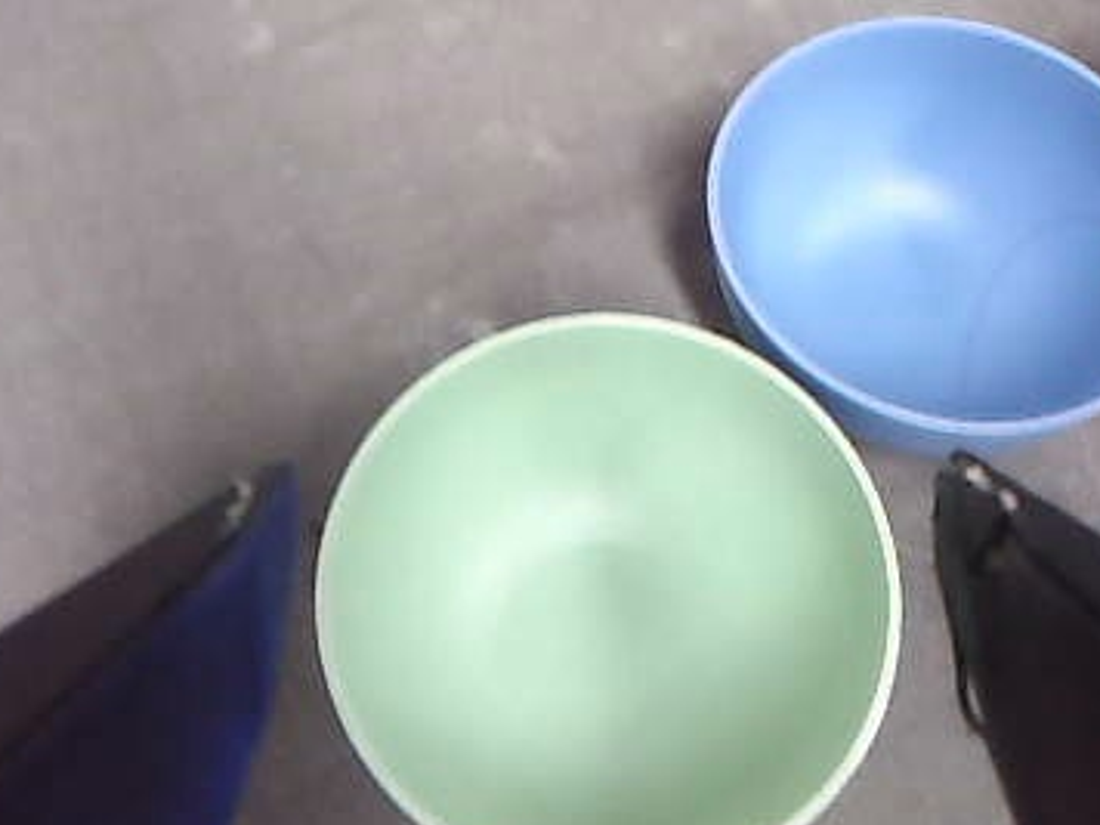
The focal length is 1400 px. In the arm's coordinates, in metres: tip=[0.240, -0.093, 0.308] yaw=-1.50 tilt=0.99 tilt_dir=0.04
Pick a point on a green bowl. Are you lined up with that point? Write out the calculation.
Green bowl: at (607, 582)
Where the gripper would land, going straight down: below the picture
Gap right in the picture ≈ 0.005 m
Gap up in the picture ≈ 0.107 m
Picture right, in the arm's axes = (cos(yaw), sin(yaw)) = (cos(-1.50), sin(-1.50)) = (0.071, -0.997)
Picture up, in the arm's axes = (-sin(yaw), cos(yaw)) = (0.997, 0.071)
Move = gap right × picture right + gap up × picture up = 0.005 × (0.071, -0.997) + 0.107 × (0.997, 0.071) = (0.107, 0.003) m
Goal = tip + move = (0.240, -0.093) + (0.107, 0.003) = (0.347, -0.090) m
Distance to move = √(0.107² + 0.003²) = 0.107 m
Lined up (within 0.02 m)? 0.107 ≥ 0.02, so no
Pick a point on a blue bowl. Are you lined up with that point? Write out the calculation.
Blue bowl: at (956, 236)
Where the gripper would land, going straight down: below the picture
Gap right in the picture ≈ 0.128 m
Gap up in the picture ≈ 0.230 m
Picture right, in the arm's axes = (cos(yaw), sin(yaw)) = (cos(-1.50), sin(-1.50)) = (0.071, -0.997)
Picture up, in the arm's axes = (-sin(yaw), cos(yaw)) = (0.997, 0.071)
Move = gap right × picture right + gap up × picture up = 0.128 × (0.071, -0.997) + 0.230 × (0.997, 0.071) = (0.238, -0.111) m
Goal = tip + move = (0.240, -0.093) + (0.238, -0.111) = (0.478, -0.204) m
Distance to move = √(0.238² + (-0.111)²) = 0.263 m
Lined up (within 0.02 m)? 0.263 ≥ 0.02, so no
